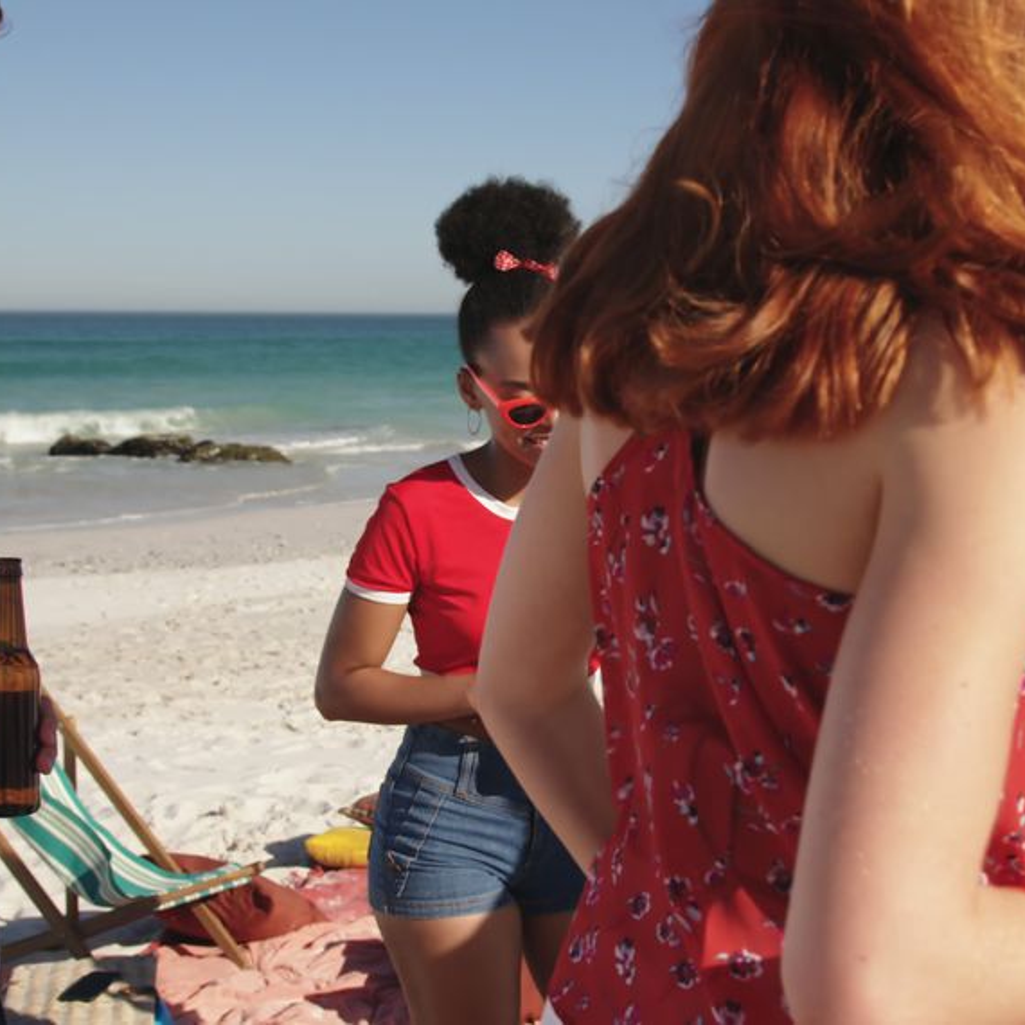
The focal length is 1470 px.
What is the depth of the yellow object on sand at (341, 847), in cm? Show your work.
Edge pixels: (303, 847), (369, 847)
Real span ≈ 26.2 cm
Apparent span = 369 − 303 = 66 px
Depth = focal length × real span / apparent span = 1470 × 26.2 / 66 = 583.5 cm
